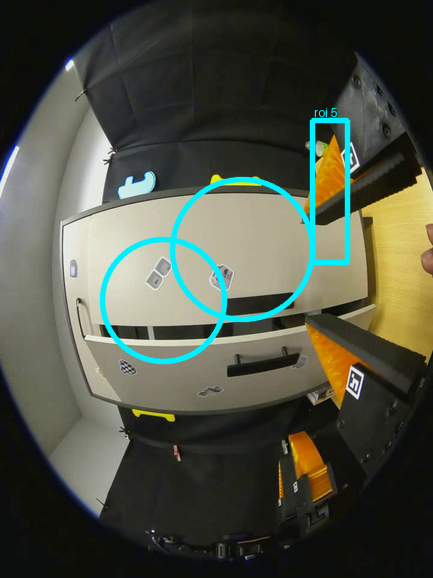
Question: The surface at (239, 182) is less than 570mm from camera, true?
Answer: Nope

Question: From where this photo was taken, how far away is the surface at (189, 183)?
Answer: Approx. 970mm

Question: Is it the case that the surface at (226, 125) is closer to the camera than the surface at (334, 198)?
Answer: Nope

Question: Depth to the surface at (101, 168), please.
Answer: Approx. 976mm

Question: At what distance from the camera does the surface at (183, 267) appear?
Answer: Approx. 371mm

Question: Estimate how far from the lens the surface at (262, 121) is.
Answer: Approx. 751mm

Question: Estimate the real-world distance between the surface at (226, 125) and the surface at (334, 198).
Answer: Approx. 1141mm

